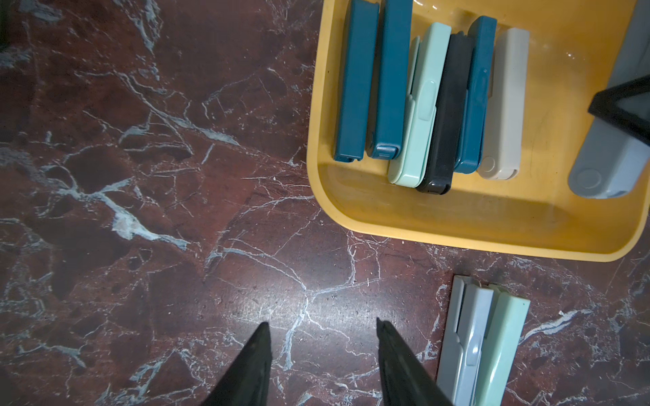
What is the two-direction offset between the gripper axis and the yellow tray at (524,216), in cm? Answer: 25 cm right, then 6 cm down
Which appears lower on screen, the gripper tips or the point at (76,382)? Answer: the point at (76,382)
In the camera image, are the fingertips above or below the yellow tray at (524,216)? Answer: below
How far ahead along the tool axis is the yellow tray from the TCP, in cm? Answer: 19 cm
